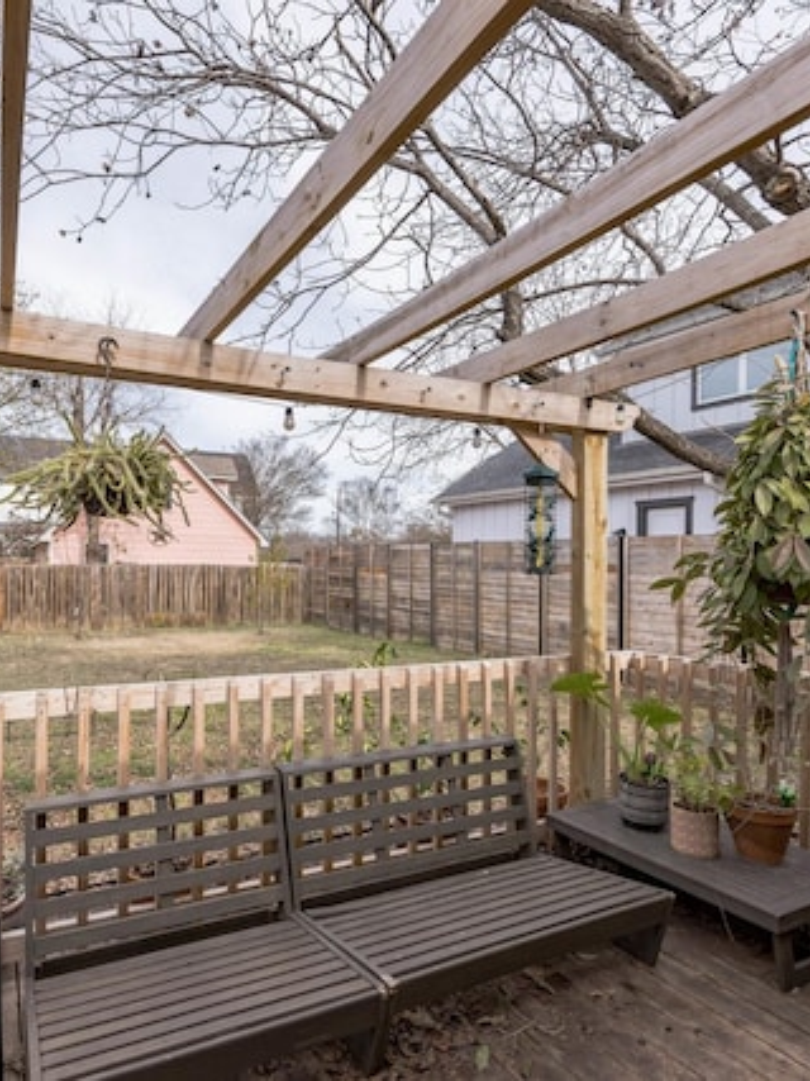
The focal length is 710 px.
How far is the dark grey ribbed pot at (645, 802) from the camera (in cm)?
311.3
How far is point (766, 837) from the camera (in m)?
2.770
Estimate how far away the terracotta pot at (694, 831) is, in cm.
285.0
